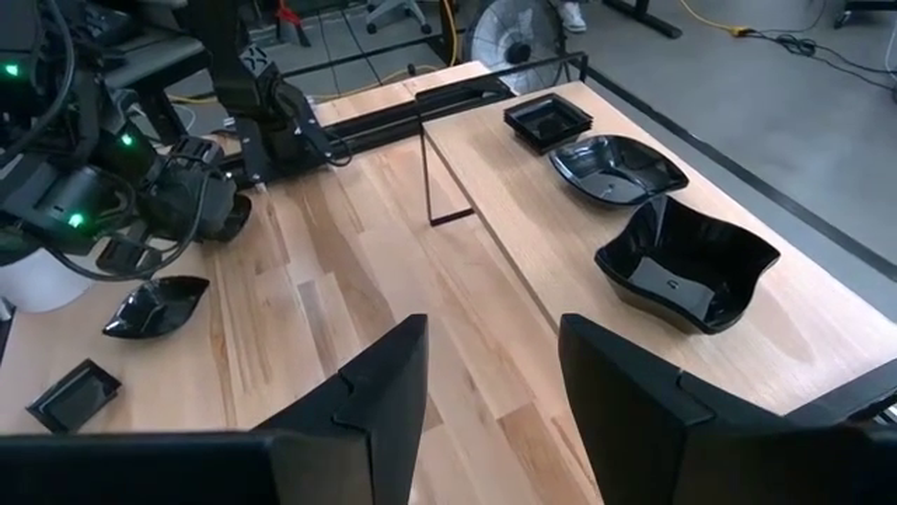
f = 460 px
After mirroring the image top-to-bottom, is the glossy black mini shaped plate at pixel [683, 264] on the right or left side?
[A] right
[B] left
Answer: A
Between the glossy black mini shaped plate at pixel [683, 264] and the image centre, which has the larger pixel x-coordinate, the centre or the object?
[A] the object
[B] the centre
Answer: A
